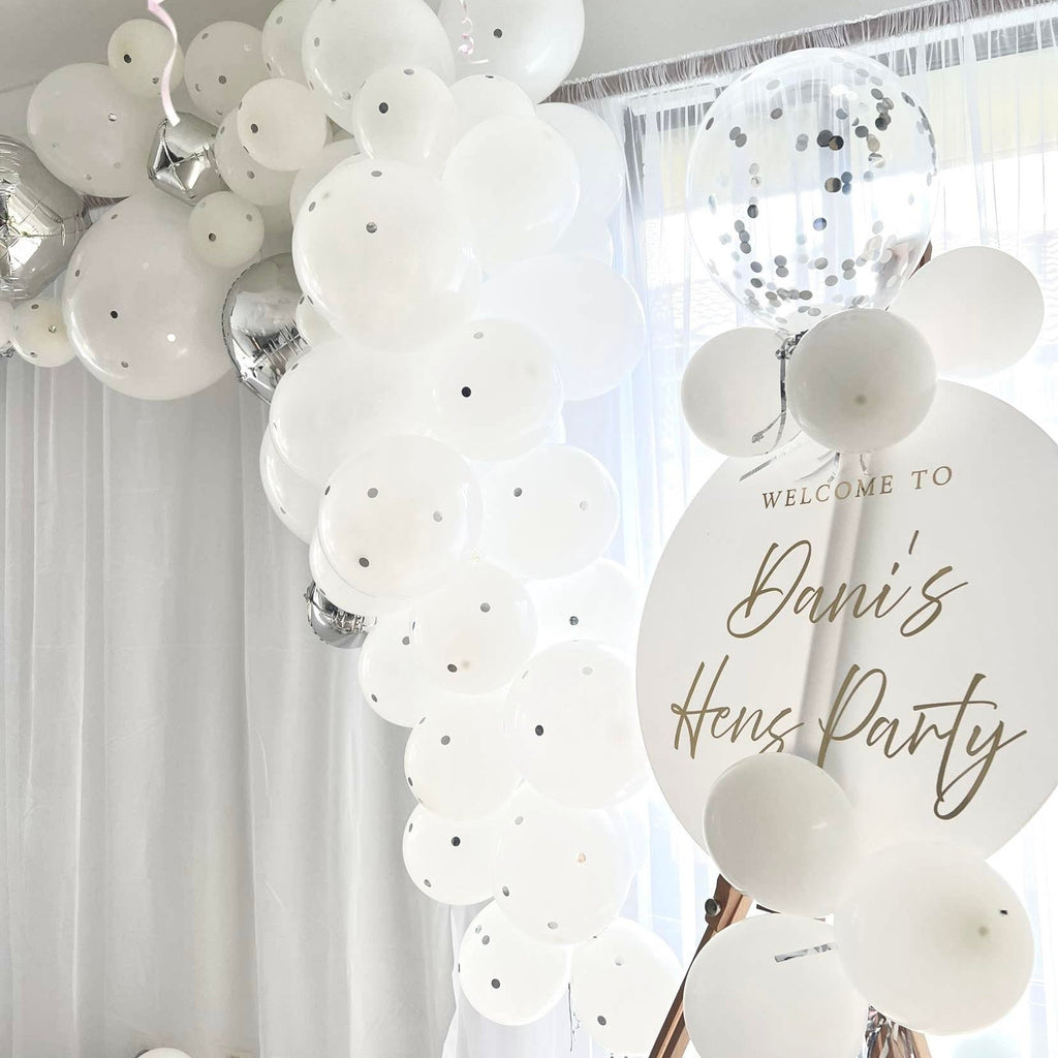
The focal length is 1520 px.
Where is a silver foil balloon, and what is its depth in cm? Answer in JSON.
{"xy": [263, 323], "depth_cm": 241.1}
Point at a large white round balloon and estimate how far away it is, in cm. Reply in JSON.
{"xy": [145, 303], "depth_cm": 250.1}
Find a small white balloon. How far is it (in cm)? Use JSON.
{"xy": [939, 937], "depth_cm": 166.6}
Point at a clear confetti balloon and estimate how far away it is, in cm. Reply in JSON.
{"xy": [813, 185], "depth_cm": 177.9}
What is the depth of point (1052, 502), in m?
1.831
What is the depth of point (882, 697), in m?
1.869
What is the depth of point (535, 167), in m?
2.129
